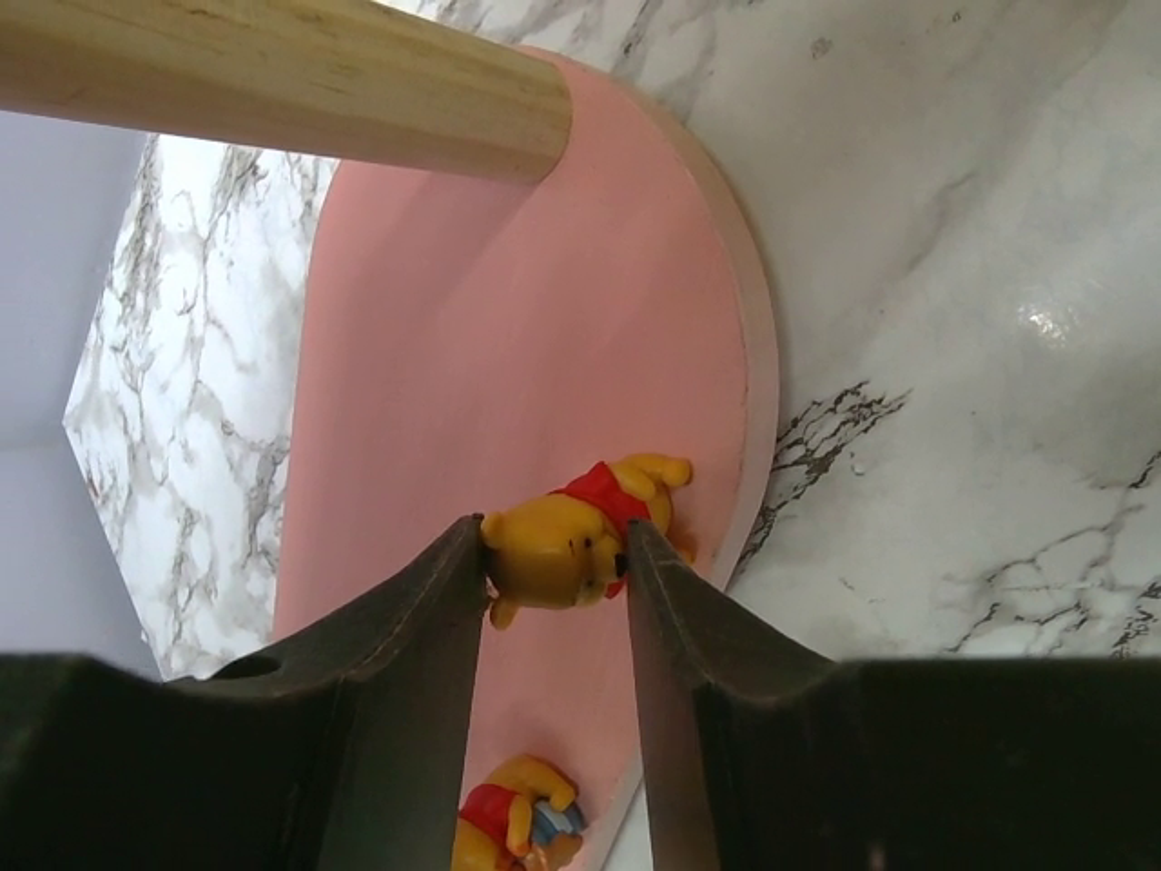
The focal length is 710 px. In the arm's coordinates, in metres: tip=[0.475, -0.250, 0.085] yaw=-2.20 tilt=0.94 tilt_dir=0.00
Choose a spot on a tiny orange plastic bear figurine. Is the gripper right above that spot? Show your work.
Tiny orange plastic bear figurine: at (557, 545)
Spot straight below the gripper: (555, 533)
Offset right in the picture: about 0.008 m
Offset up in the picture: about 0.001 m
Picture right, in the arm's axes = (cos(yaw), sin(yaw)) = (cos(-2.20), sin(-2.20)) = (-0.589, -0.808)
Picture up, in the arm's axes = (-sin(yaw), cos(yaw)) = (0.808, -0.589)
Move = offset right * picture right + offset up * picture up = 0.008 * (-0.589, -0.808) + 0.001 * (0.808, -0.589) = (-0.004, -0.007) m
Goal = tip + move = (0.475, -0.250) + (-0.004, -0.007) = (0.471, -0.257) m
Length of the move = sqrt((-0.004)^2 + (-0.007)^2) = 0.008 m
Lined up (within 0.02 m)? 0.008 < 0.02, so yes
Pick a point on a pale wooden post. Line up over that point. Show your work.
Pale wooden post: at (356, 80)
Spot straight below the gripper: (555, 533)
Offset right in the picture: about -0.022 m
Offset up in the picture: about 0.087 m
Picture right, in the arm's axes = (cos(yaw), sin(yaw)) = (cos(-2.20), sin(-2.20)) = (-0.589, -0.808)
Picture up, in the arm's axes = (-sin(yaw), cos(yaw)) = (0.808, -0.589)
Move = offset right * picture right + offset up * picture up = -0.022 * (-0.589, -0.808) + 0.087 * (0.808, -0.589) = (0.083, -0.033) m
Goal = tip + move = (0.475, -0.250) + (0.083, -0.033) = (0.558, -0.283) m
Length of the move = sqrt(0.083^2 + (-0.033)^2) = 0.089 m
Lined up already (within 0.02 m)? 0.089 >= 0.02, so no
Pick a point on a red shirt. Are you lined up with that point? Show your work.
Red shirt: at (599, 489)
Spot straight below the gripper: (555, 533)
Offset right in the picture: about 0.005 m
Offset up in the picture: about 0.009 m
Picture right, in the arm's axes = (cos(yaw), sin(yaw)) = (cos(-2.20), sin(-2.20)) = (-0.589, -0.808)
Picture up, in the arm's axes = (-sin(yaw), cos(yaw)) = (0.808, -0.589)
Move = offset right * picture right + offset up * picture up = 0.005 * (-0.589, -0.808) + 0.009 * (0.808, -0.589) = (0.004, -0.009) m
Goal = tip + move = (0.475, -0.250) + (0.004, -0.009) = (0.479, -0.259) m
Length of the move = sqrt(0.004^2 + (-0.009)^2) = 0.010 m
Lined up (within 0.02 m)? 0.010 < 0.02, so yes
